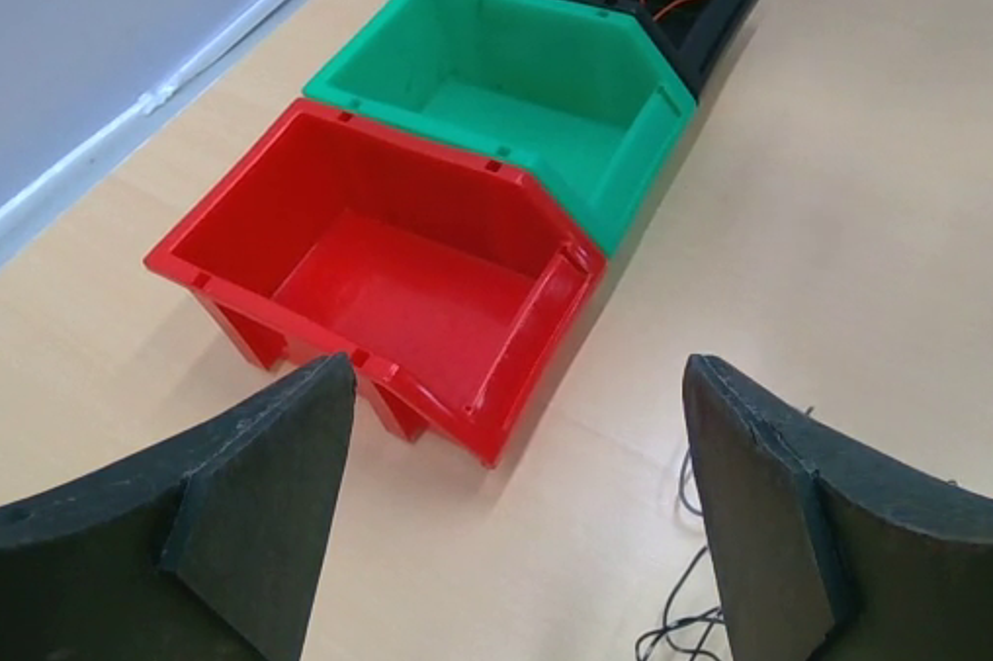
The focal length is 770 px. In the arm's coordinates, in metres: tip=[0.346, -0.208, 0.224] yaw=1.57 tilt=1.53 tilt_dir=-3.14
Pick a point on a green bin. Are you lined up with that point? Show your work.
Green bin: pixel (548, 87)
Going straight down, the gripper lands at: (594, 624)
Offset right in the image ≈ -0.012 m
Offset up in the image ≈ 0.296 m
Image right, in the arm's axes = (cos(yaw), sin(yaw)) = (cos(1.57), sin(1.57)) = (0.001, 1.000)
Image up, in the arm's axes = (-sin(yaw), cos(yaw)) = (-1.000, 0.001)
Move = offset right * image right + offset up * image up = -0.012 * (0.001, 1.000) + 0.296 * (-1.000, 0.001) = (-0.296, -0.012) m
Goal = tip + move = (0.346, -0.208) + (-0.296, -0.012) = (0.050, -0.220) m
Distance to move = sqrt((-0.296)^2 + (-0.012)^2) = 0.296 m
Lined up (within 0.02 m)? 0.296 >= 0.02, so no
